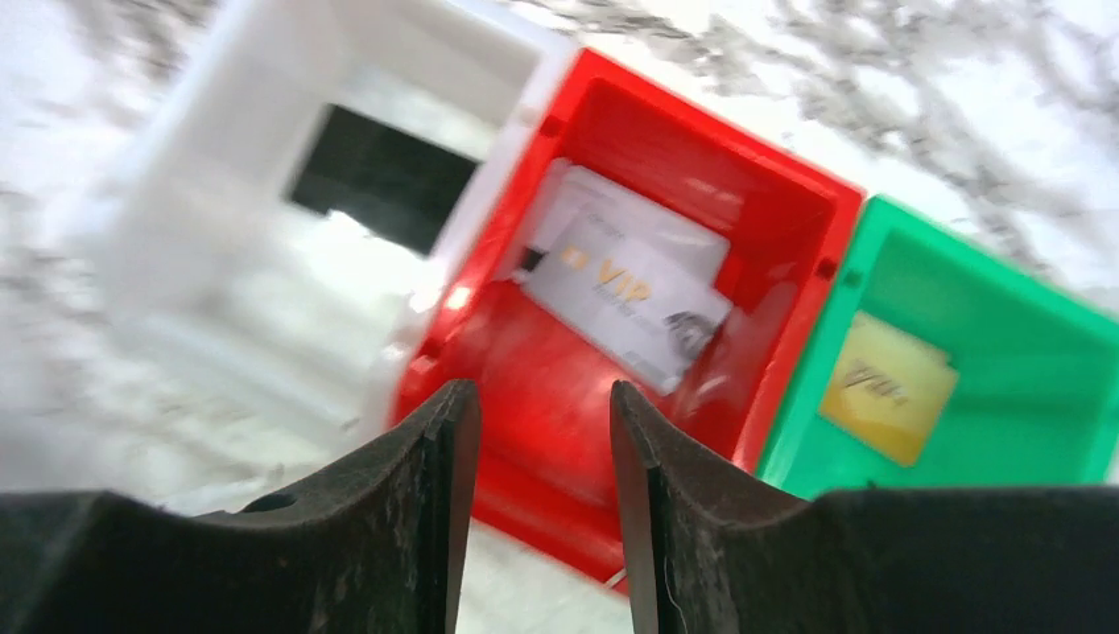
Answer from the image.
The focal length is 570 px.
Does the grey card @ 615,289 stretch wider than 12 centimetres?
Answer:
no
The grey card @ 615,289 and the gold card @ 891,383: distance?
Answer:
approx. 14.4 centimetres
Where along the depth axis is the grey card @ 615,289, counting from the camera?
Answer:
approx. 27.0 centimetres
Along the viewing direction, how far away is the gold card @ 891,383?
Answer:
approx. 27.9 centimetres
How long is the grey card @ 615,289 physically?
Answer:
approx. 8.5 centimetres
